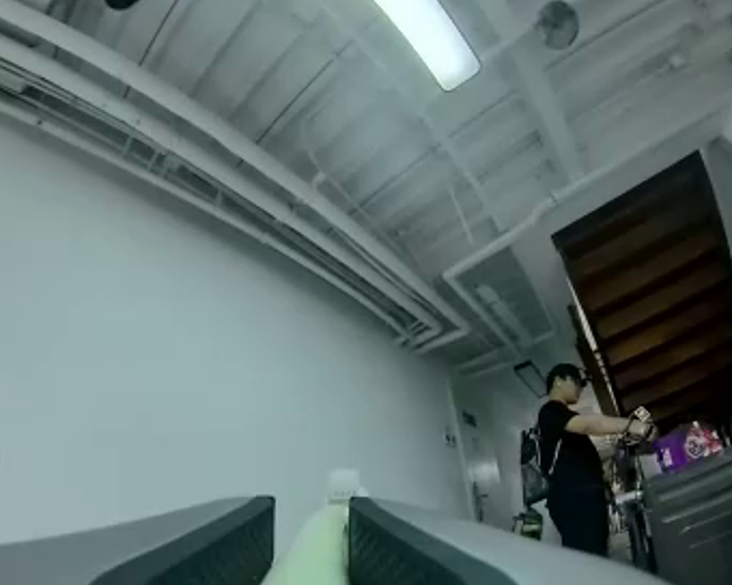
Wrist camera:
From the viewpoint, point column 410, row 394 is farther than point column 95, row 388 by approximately 1.60m.
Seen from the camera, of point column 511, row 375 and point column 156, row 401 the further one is point column 511, row 375.
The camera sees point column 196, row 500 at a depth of 0.85m.
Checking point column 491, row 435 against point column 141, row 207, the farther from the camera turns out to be point column 491, row 435.
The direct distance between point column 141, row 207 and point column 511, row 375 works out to 4.04m.
